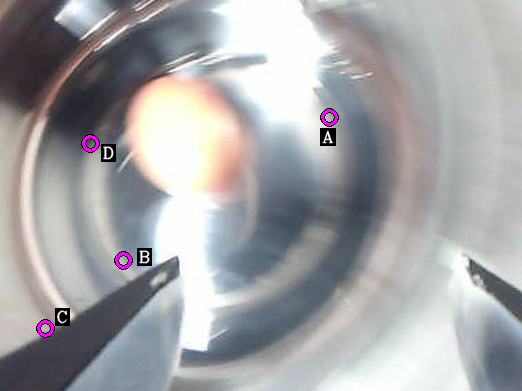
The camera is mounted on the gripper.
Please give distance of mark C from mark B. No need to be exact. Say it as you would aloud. Five centimetres
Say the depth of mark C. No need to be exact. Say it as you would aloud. Twenty-nine centimetres
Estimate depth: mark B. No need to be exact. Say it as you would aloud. Thirty-three centimetres
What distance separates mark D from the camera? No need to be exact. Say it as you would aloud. Thirty-two centimetres
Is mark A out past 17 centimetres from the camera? Yes
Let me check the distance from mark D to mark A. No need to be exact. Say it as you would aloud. Twelve centimetres
